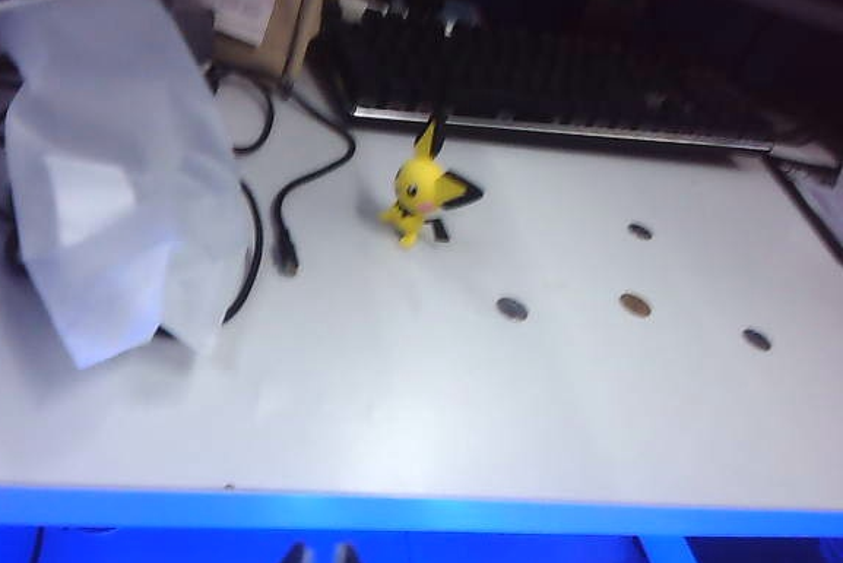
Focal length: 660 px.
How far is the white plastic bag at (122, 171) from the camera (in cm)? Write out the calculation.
Actual size ≈ 10.6 cm
Opposite edges: (11, 191), (231, 153)
Apparent size = √((231 − 11)² + (191 − 153)²) = 223 px
Depth = focal length × actual size ÷ apparent size = 660 × 10.6 ÷ 223 = 31.4 cm
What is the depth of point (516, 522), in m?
0.281
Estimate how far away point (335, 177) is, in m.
0.433
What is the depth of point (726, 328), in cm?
43.3
